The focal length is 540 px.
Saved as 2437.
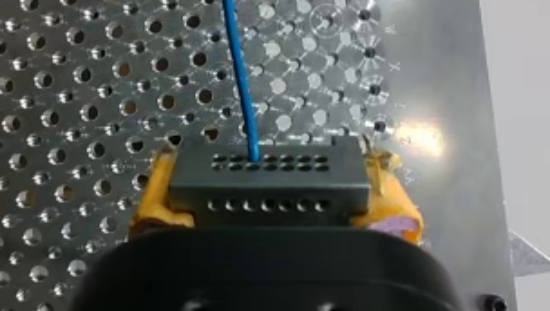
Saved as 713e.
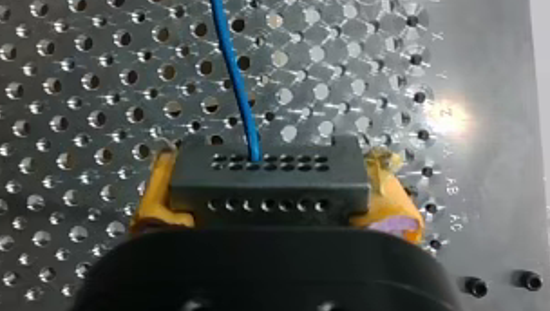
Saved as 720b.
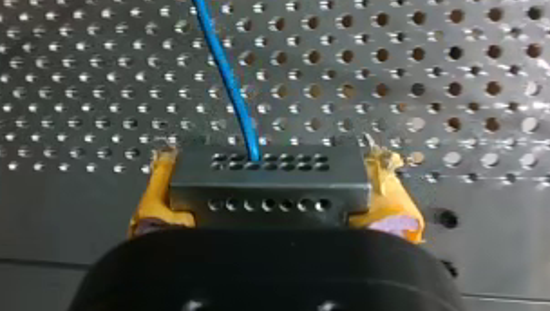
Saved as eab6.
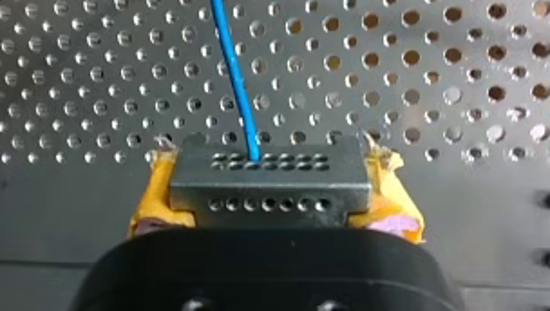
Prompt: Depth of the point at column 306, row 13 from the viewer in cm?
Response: 29.2 cm.

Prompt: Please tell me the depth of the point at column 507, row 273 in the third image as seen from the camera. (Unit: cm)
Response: 33.6 cm.

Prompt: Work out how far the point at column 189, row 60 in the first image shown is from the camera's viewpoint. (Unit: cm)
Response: 29.9 cm.

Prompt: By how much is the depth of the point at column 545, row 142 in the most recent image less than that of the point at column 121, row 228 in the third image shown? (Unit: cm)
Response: 10.0 cm.

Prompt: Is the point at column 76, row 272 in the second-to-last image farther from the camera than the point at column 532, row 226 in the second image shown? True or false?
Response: True.

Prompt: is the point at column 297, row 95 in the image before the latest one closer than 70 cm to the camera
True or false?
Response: True.

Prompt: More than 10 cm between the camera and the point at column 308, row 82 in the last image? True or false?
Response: True.

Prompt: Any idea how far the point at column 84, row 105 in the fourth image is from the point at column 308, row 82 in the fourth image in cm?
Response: 13.9 cm.

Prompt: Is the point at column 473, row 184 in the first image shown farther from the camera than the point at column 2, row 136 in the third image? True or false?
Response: False.

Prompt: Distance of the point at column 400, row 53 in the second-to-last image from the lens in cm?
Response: 32.0 cm.

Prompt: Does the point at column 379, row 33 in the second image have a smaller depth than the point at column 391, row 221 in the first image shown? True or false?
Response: False.

